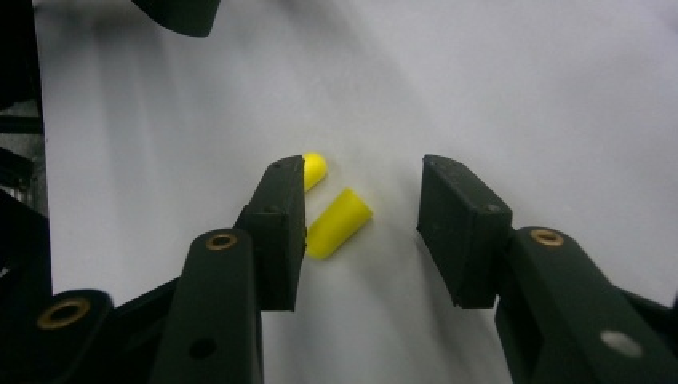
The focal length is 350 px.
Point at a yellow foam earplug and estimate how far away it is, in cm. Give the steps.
Location: (347, 213)
Endpoints: (307, 253), (360, 200)
Size in the image = sqrt((360 - 307)^2 + (253 - 200)^2) = 75 px
Real size: about 2.4 cm
Depth = focal length * real size / size in the image = 350 * 2.4 / 75 = 11.2 cm
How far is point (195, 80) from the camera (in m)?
0.163
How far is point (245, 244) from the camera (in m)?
0.069
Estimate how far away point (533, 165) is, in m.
0.111
